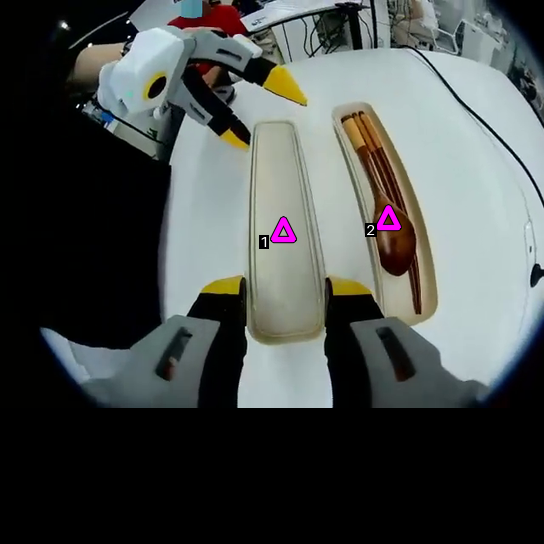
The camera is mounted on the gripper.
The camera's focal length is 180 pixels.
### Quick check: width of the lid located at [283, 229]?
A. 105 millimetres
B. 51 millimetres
B

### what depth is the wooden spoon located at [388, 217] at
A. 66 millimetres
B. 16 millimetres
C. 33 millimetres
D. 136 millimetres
D

